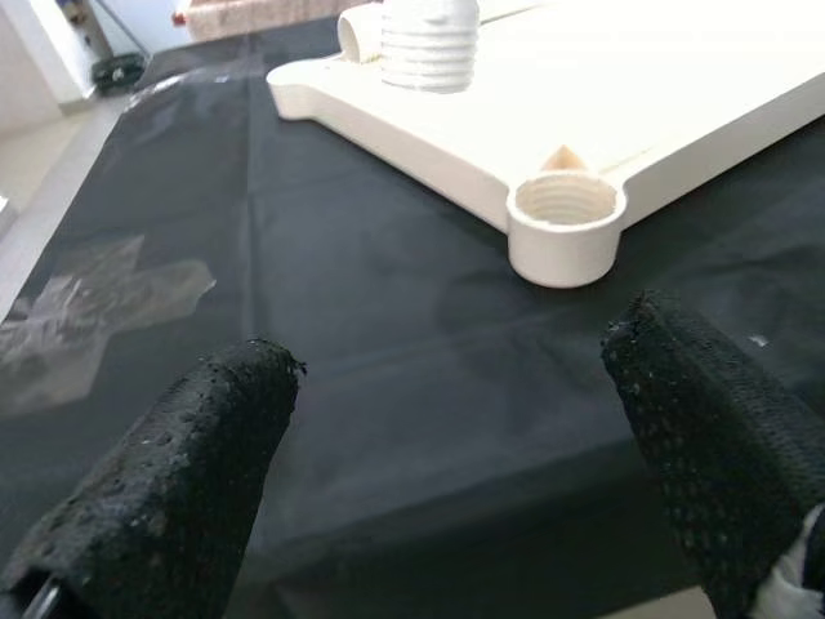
- What gripper opening do I need for the round corner socket at 565,213, in inches? Roughly is fine.
- 2 inches
- How far away from the viewer does the round corner socket at 565,213 sit?
A. 22 inches B. 11 inches
- B
